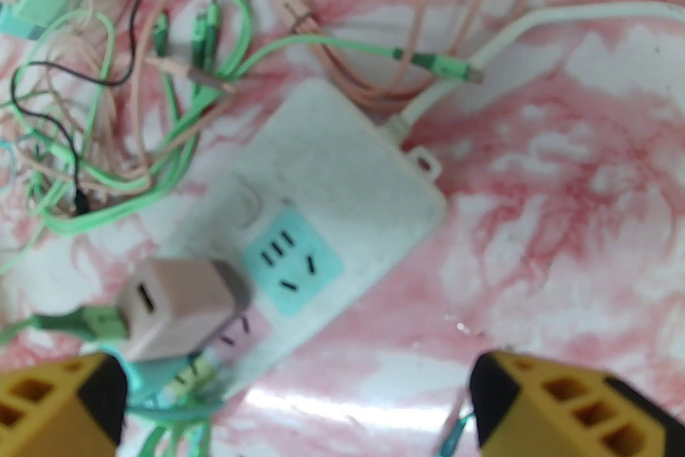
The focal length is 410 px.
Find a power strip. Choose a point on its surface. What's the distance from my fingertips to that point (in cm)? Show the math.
Where the fingertips would meet: pixel (307, 390), depth ≈ 9.0 cm
Power strip: pixel (321, 205), depth ≈ 15.6 cm
Ahead = object depth - fingertip depth = 15.6 - 9.0 = 6.6 cm
Right of the fingertips ≈ 0.6 cm
Down from the fingertips ≈ -4.3 cm
Distance = √(ahead² + right² + down²) = √(6.6² + 0.6² + (-4.3)²) = 7.9 cm
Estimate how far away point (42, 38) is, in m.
0.244
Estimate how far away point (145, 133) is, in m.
0.232
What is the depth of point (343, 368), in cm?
18.1
